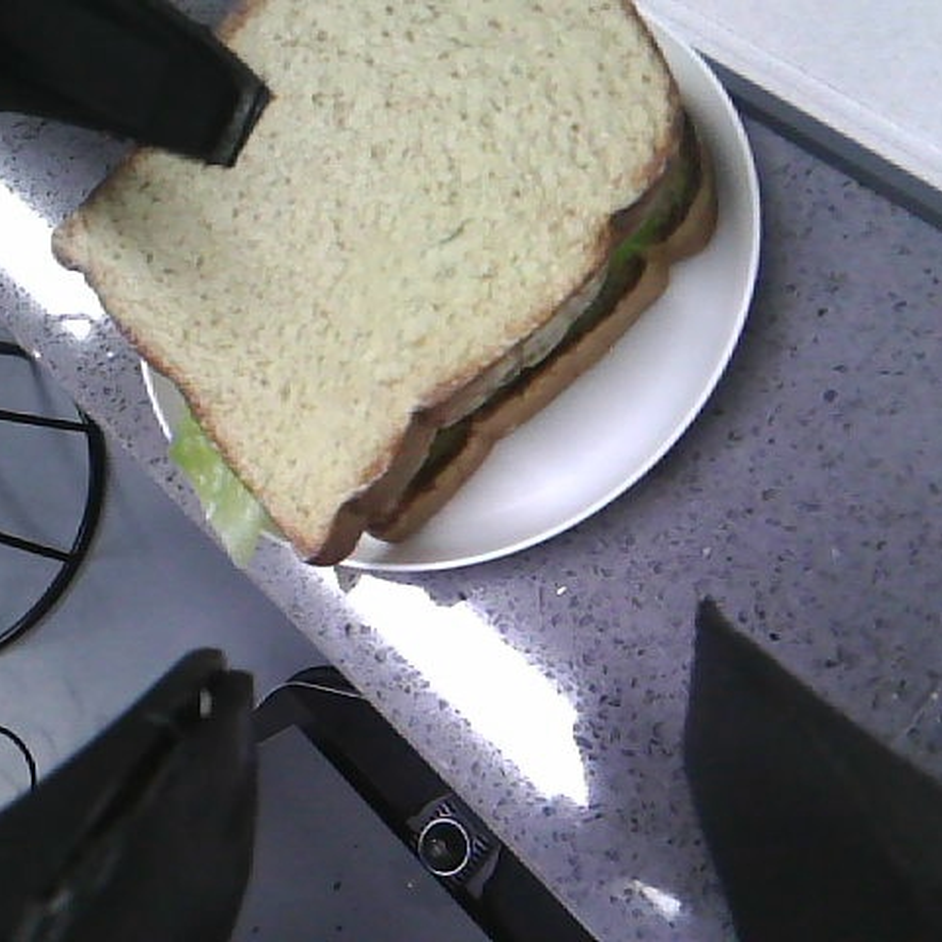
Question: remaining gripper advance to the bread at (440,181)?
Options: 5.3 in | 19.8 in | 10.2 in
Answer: 5.3 in

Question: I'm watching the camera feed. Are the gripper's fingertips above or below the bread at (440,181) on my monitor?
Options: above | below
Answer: below

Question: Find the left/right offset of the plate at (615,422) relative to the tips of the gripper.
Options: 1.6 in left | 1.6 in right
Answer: 1.6 in right

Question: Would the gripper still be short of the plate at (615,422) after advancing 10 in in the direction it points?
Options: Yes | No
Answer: No

